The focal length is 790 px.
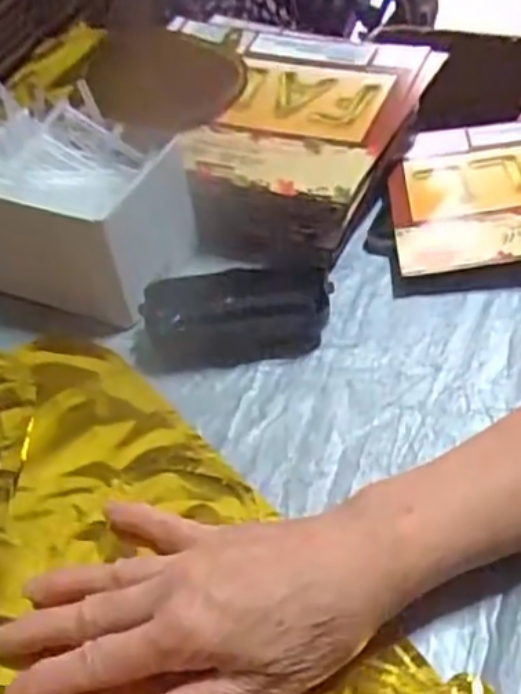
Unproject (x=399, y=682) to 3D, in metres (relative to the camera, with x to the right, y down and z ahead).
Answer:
(0.059, 0.143, 0.316)

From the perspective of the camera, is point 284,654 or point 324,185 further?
point 324,185

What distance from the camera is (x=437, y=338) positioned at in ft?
1.54

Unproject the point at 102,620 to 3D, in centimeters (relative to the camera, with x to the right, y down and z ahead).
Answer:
(-7.0, 12.1, 33.9)

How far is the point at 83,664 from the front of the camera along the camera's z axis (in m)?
0.32

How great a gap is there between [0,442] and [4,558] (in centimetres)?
7.3

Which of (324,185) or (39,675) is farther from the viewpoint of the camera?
(324,185)

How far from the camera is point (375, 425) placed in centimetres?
43.0

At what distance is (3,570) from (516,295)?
33.3 cm

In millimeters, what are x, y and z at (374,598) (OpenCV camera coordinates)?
(46, 102, 307)

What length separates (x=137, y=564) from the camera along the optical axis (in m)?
0.36

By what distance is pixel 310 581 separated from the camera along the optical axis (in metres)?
0.30

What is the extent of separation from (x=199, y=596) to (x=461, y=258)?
0.935 feet

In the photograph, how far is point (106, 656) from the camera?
31.8cm

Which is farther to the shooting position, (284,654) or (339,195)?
(339,195)

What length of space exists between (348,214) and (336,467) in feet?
0.57

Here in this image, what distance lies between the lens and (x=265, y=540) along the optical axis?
335 millimetres

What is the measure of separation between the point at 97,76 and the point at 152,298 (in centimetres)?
26.2

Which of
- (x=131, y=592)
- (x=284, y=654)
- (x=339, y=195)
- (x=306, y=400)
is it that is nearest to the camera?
(x=284, y=654)

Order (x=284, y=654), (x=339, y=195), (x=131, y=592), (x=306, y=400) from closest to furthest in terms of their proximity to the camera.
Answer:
(x=284, y=654) < (x=131, y=592) < (x=306, y=400) < (x=339, y=195)

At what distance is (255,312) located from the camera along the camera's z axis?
49.5cm

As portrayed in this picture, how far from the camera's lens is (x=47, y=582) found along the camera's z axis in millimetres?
370

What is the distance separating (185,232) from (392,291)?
143mm
